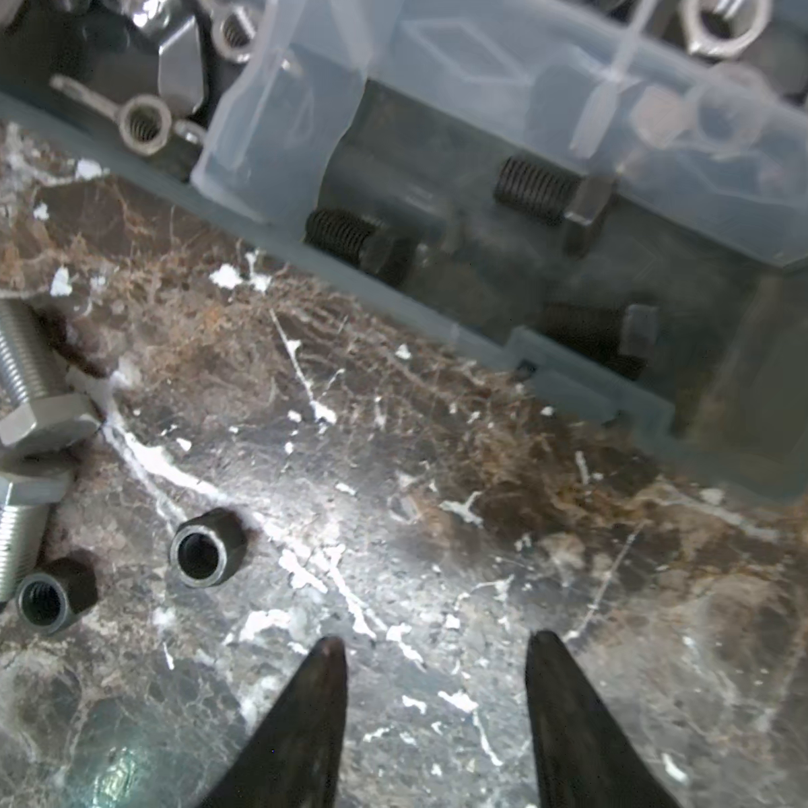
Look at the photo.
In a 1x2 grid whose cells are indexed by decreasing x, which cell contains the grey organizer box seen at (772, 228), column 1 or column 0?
column 0

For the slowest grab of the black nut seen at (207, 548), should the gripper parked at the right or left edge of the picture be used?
right

